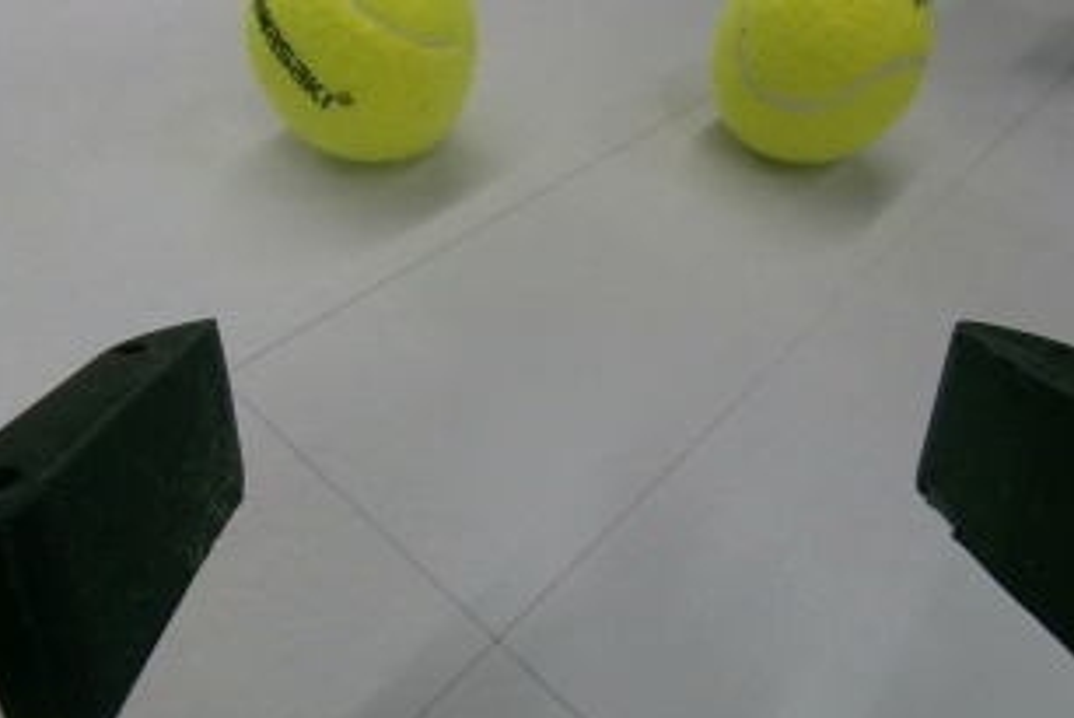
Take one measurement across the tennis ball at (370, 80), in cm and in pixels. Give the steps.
True span: about 5.8 cm
Edges: (260, 80), (470, 80)
Apparent span = 470 - 260 = 210 px
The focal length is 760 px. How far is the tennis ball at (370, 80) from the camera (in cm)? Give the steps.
Distance = focal length * true span / apparent span = 760 * 5.8 / 210 = 21.0 cm
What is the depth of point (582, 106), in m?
0.267
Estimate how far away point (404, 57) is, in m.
0.198
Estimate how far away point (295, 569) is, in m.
0.142
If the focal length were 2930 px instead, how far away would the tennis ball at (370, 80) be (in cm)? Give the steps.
Distance = focal length * true span / apparent span = 2930 * 5.8 / 210 = 80.9 cm
